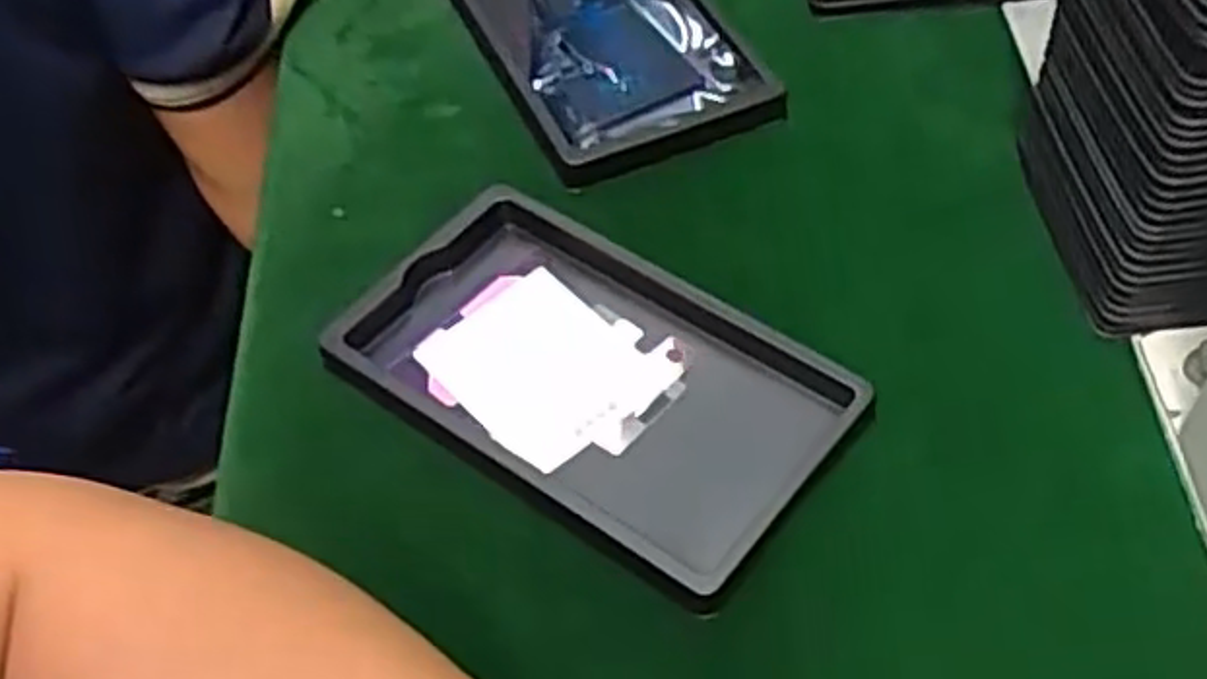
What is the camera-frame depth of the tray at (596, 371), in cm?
37.3
